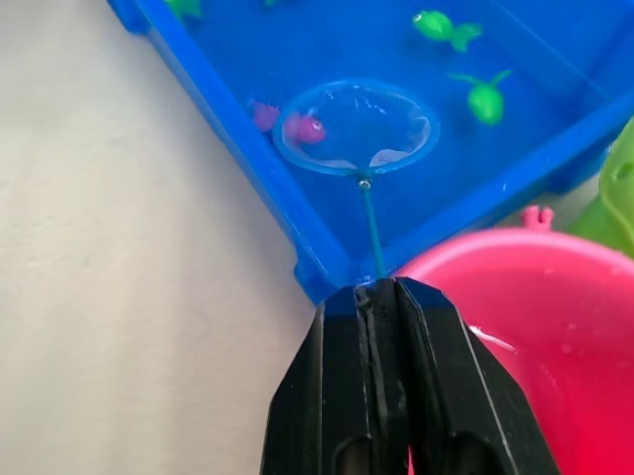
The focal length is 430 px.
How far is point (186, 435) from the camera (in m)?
0.186
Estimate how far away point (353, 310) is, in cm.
7.5
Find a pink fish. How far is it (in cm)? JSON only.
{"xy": [304, 129], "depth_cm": 21.5}
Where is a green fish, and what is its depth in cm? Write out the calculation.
Location: (434, 24)
Edges: (412, 20), (472, 39)
Span in pixels = sqrt((472 - 412)^2 + (39 - 20)^2) = 63 px
Real span: about 4.0 cm
Depth = focal length * real span / span in pixels = 430 * 4.0 / 63 = 27.3 cm
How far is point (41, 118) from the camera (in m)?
0.246
